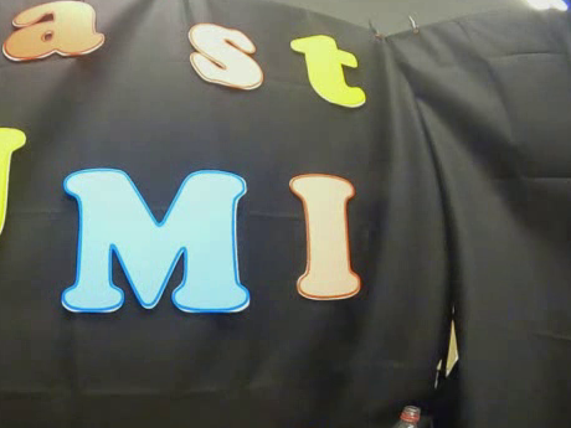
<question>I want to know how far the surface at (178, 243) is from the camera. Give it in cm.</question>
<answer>About 70.2 centimeters.</answer>
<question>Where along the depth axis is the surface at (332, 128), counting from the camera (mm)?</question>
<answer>It's roughly 951 millimeters from the lens.</answer>
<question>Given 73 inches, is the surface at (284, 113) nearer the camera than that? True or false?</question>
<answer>true</answer>
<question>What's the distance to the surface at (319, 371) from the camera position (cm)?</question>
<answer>Estimated at 80.2 centimeters.</answer>
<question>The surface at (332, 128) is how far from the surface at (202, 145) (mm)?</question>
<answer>That's roughly 341 millimeters.</answer>
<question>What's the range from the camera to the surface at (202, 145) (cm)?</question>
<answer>The camera is 77.9 centimeters from the surface at (202, 145).</answer>
